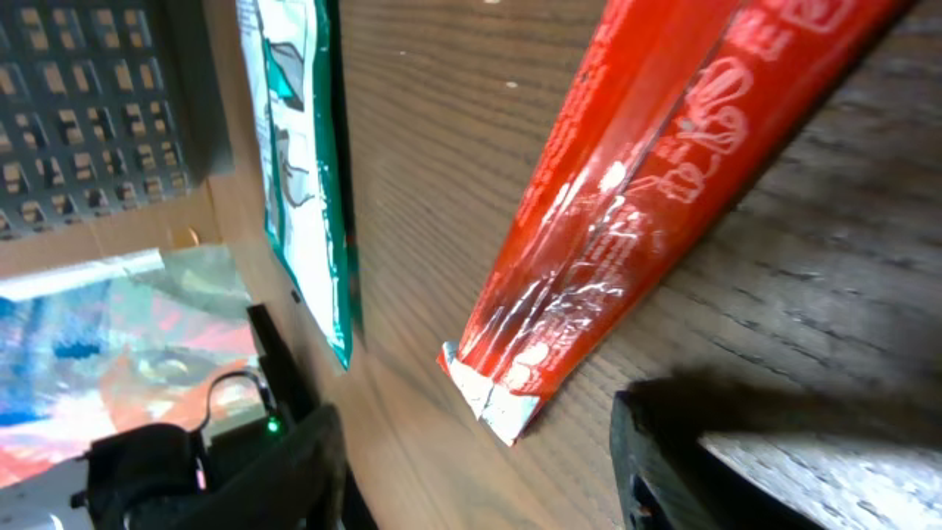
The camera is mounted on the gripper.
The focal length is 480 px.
### gripper to the red stick packet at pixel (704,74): go left or go right? Reply in plain English.
For alignment with the red stick packet, the direction of travel is right.

